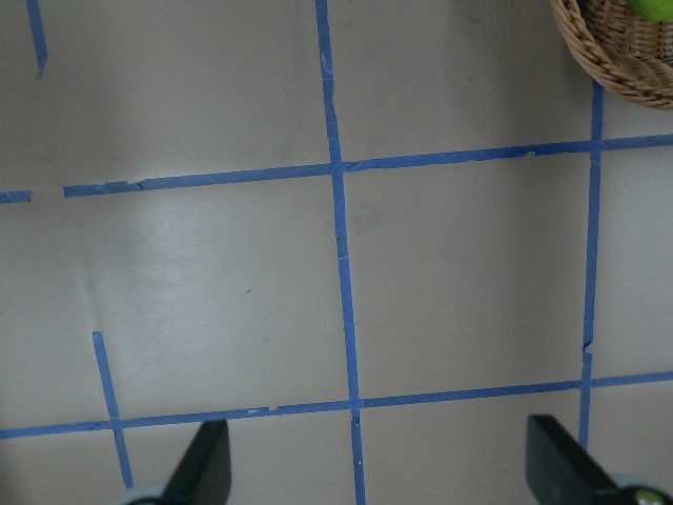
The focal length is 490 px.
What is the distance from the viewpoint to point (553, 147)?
1.445 ft

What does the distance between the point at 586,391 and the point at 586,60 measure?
0.328 m

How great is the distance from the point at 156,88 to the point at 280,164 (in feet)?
0.407

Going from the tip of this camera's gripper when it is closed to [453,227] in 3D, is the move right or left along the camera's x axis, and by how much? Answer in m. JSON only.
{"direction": "right", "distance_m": 0.093}

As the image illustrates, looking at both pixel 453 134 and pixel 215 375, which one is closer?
pixel 453 134

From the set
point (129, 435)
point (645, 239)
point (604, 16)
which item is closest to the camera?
point (604, 16)

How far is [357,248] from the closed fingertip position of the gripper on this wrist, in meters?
0.305

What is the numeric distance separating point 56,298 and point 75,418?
0.130m

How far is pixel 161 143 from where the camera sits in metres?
0.432

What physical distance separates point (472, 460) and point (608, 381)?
0.162m

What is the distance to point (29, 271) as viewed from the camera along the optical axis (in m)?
0.458

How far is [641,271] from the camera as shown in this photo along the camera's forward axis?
47.1 centimetres

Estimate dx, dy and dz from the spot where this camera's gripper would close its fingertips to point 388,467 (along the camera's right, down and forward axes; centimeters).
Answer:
(3.8, 17.2, 35.7)

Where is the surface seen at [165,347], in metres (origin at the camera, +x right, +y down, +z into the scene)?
(-0.175, 0.097, 0.479)

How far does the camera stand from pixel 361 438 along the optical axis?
507mm

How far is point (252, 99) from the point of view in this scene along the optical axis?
16.73 inches

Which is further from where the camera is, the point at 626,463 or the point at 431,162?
the point at 626,463

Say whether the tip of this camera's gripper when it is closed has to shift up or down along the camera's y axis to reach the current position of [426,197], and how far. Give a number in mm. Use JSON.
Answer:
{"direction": "up", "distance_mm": 108}

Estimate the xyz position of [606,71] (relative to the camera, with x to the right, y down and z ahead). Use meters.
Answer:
(0.198, -0.134, 0.364)

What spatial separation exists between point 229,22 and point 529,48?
0.846ft

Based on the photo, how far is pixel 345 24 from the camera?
41.2 cm

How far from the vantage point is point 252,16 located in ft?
1.341

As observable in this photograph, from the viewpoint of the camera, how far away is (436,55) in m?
0.419

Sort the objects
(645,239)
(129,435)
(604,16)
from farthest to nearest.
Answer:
(129,435)
(645,239)
(604,16)

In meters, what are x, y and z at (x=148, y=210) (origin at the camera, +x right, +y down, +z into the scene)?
(-0.178, -0.035, 0.446)

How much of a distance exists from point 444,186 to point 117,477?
45.2cm

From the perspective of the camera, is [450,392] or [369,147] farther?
[450,392]
